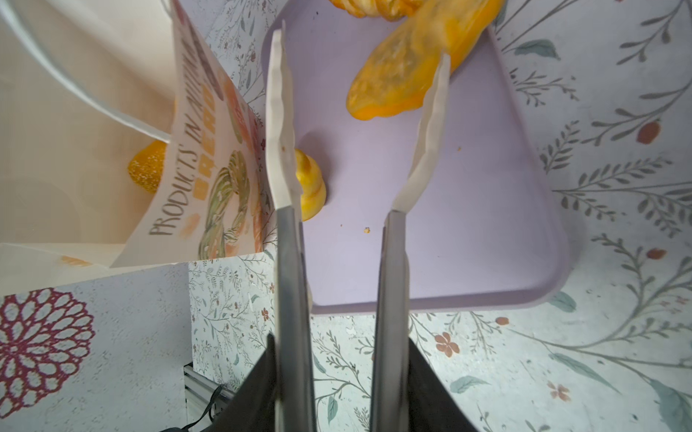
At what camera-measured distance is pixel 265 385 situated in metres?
0.070

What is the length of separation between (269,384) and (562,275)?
17.3cm

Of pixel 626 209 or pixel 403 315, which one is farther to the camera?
pixel 626 209

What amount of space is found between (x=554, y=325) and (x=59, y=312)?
803 mm

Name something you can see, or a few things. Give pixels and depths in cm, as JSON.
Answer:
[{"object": "large loaf", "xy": [408, 71], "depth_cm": 17.9}]

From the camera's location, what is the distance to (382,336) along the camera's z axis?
7.5 cm

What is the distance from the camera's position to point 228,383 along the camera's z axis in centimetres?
46.7

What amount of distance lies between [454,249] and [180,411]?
0.777 metres

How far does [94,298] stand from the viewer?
54.0cm

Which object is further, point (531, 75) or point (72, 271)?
point (72, 271)

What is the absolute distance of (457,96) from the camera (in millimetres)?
194

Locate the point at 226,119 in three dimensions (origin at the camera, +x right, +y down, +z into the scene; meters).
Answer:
(-0.124, -0.094, 0.253)

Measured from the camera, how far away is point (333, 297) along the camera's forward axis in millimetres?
283

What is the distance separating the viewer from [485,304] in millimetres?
178

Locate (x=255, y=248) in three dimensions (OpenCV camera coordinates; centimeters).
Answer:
(-13.4, 4.5, 36.7)

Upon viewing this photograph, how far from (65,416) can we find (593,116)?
0.881 m

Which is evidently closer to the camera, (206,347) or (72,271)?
(72,271)

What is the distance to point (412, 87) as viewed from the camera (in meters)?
0.181
